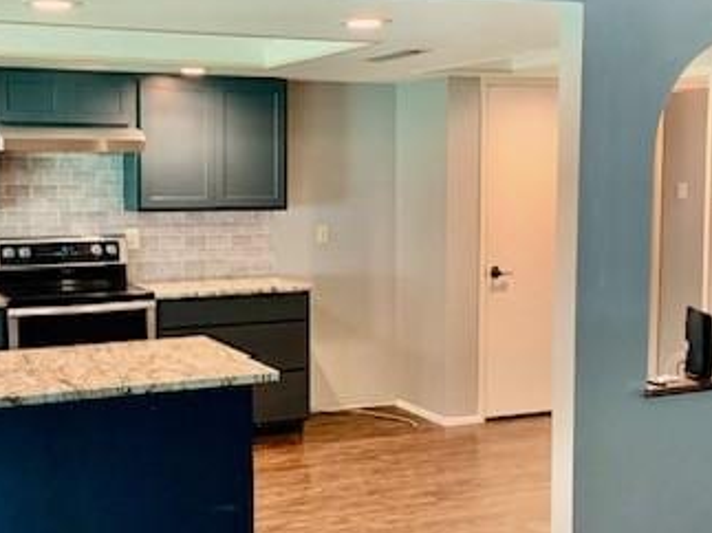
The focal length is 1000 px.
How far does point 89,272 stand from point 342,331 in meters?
1.68

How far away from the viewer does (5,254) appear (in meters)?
5.42

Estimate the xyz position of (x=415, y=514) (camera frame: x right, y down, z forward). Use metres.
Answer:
(0.27, 1.13, 4.57)

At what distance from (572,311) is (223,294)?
8.34 ft

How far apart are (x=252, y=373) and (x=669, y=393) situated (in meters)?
1.56

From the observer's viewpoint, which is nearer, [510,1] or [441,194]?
[510,1]

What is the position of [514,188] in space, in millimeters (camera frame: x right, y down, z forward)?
(981, -485, 6268)

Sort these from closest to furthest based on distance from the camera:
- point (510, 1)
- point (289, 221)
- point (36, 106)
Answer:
point (510, 1)
point (36, 106)
point (289, 221)

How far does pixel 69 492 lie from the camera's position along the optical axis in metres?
3.09

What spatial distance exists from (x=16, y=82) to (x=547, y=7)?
3.03 meters

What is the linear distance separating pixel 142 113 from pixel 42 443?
294cm

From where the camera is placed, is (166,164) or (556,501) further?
(166,164)

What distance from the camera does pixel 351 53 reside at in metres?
4.81

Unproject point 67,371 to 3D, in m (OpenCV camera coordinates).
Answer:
(-0.91, 0.33, 3.12)

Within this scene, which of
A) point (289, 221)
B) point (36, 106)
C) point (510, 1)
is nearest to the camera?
point (510, 1)

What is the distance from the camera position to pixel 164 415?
322 cm

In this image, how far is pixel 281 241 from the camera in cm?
626

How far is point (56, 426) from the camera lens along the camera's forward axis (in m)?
3.06

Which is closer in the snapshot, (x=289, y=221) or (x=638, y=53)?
(x=638, y=53)

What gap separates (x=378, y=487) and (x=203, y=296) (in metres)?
1.47

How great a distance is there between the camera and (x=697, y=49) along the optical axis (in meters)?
3.67

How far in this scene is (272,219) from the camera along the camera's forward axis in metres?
6.23

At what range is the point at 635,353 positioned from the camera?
361cm
